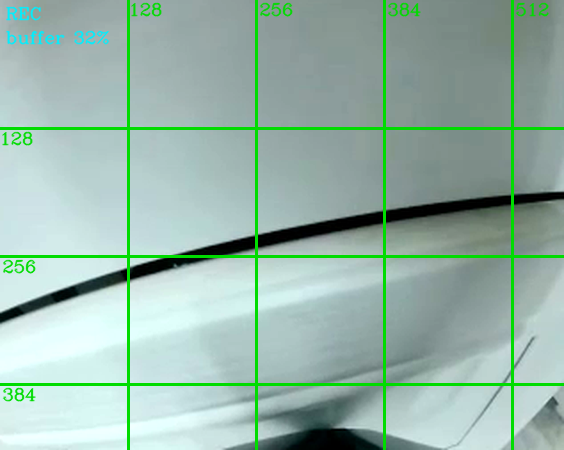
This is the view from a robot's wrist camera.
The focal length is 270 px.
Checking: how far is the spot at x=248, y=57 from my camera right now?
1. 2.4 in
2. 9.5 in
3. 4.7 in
1. 2.4 in
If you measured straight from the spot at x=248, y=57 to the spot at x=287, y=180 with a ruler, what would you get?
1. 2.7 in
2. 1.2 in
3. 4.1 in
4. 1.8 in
2. 1.2 in
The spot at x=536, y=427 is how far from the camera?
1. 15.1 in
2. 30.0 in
1. 15.1 in
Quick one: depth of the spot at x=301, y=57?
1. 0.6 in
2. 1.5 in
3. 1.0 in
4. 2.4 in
4. 2.4 in
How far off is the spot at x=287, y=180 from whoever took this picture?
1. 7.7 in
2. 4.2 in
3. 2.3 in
3. 2.3 in
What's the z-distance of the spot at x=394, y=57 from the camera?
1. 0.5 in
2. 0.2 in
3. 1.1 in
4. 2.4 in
4. 2.4 in
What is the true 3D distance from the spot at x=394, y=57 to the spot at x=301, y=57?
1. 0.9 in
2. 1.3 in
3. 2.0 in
1. 0.9 in
